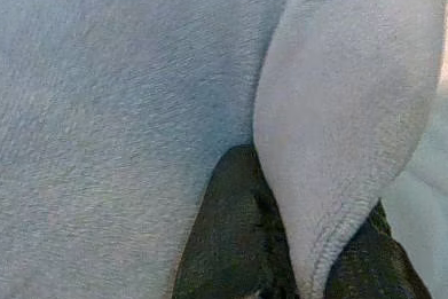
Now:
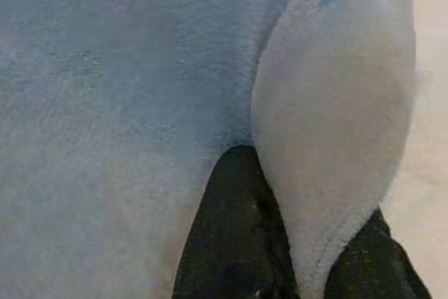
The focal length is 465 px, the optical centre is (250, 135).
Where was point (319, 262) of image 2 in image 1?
moved
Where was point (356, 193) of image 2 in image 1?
moved
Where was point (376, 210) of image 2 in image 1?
on the gripper
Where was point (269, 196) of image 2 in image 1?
on the gripper
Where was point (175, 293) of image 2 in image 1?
on the gripper
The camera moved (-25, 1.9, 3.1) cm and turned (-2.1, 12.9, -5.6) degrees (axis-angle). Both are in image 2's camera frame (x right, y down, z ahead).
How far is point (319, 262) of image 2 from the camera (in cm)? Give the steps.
Same point in image 1: it moved, so can't triangulate
Depth by eye: about 6.3 cm
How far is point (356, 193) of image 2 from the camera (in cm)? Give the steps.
Same point in image 1: it moved, so can't triangulate
Depth by eye: about 6.6 cm
